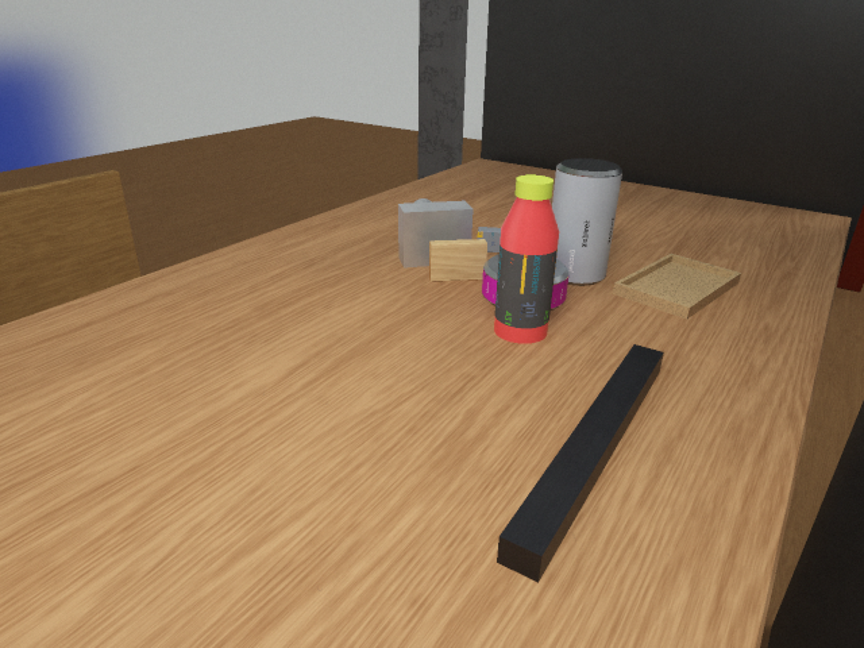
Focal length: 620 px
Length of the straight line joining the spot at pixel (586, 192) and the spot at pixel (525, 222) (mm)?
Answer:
142
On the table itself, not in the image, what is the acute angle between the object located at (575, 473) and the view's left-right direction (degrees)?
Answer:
58
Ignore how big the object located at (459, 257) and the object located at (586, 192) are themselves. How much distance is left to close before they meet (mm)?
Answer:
69
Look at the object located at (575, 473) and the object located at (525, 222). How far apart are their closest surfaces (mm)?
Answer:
77
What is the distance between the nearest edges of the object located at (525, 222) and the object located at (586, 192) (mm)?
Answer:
97
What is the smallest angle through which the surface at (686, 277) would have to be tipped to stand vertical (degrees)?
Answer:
90
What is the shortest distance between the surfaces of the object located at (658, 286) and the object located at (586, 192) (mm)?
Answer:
22
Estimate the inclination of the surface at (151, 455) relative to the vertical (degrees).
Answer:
90
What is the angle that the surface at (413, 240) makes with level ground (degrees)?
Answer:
90
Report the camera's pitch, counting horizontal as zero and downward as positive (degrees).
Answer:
27
